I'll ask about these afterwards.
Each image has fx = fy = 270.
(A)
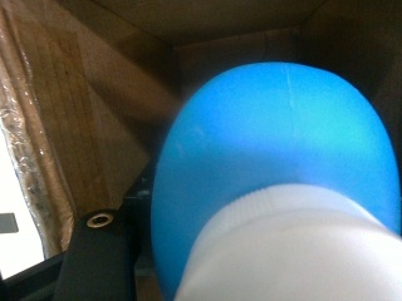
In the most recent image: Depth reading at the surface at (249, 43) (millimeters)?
approx. 196 millimeters
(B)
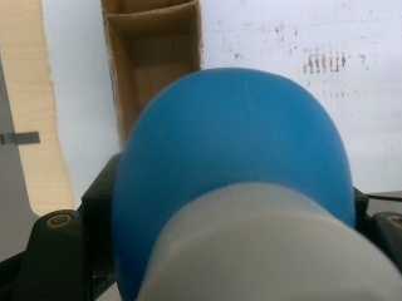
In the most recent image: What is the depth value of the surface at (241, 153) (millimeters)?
approx. 80 millimeters
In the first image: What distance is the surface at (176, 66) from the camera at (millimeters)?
approx. 202 millimeters
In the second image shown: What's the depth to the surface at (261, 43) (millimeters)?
approx. 452 millimeters
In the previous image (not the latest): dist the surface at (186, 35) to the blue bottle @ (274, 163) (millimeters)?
approx. 136 millimeters
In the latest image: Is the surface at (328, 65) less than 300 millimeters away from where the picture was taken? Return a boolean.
false
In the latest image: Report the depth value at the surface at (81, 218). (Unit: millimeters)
approx. 81 millimeters
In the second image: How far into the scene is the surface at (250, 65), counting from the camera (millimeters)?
approx. 457 millimeters
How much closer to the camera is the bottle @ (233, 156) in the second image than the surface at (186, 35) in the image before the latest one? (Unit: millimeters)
99 millimeters
